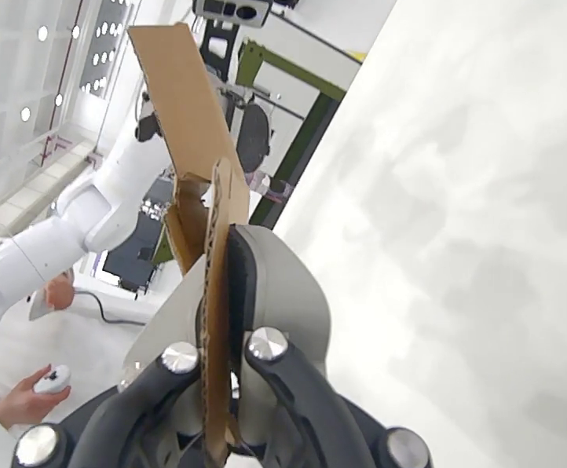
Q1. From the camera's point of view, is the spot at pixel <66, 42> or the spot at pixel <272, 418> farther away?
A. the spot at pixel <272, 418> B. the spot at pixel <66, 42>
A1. B. the spot at pixel <66, 42>

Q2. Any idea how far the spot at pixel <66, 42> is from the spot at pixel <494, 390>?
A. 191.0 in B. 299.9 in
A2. B. 299.9 in

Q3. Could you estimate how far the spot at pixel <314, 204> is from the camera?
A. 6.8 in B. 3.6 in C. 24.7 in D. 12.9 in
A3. C. 24.7 in

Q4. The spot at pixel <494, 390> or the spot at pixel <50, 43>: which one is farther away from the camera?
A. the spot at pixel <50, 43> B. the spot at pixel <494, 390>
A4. A. the spot at pixel <50, 43>

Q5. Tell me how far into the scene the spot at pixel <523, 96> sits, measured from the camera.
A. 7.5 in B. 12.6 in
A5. B. 12.6 in

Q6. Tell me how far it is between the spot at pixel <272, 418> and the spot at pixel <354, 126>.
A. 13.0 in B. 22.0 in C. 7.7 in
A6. B. 22.0 in

